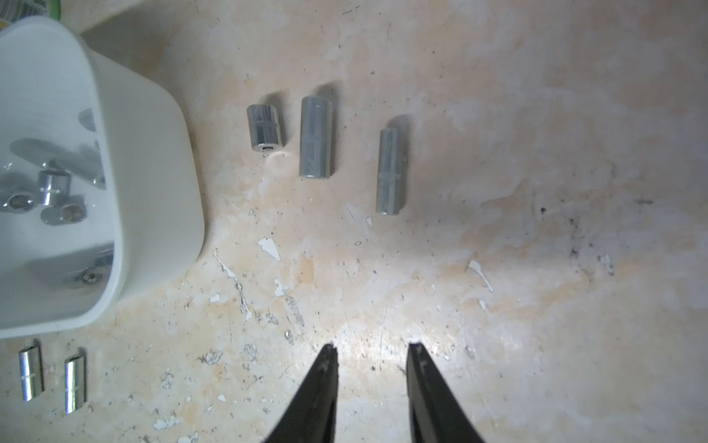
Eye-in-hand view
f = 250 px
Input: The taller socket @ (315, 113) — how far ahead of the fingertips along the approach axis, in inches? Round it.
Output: Approx. 4 in.
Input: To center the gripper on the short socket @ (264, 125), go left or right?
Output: Left.
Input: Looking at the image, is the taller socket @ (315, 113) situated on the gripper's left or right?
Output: Left.
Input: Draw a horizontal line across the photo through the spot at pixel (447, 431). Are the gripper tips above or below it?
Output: Above.
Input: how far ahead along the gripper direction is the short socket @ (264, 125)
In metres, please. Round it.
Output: Approx. 0.11 m.
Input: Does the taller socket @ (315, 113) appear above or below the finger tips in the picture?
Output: Above.
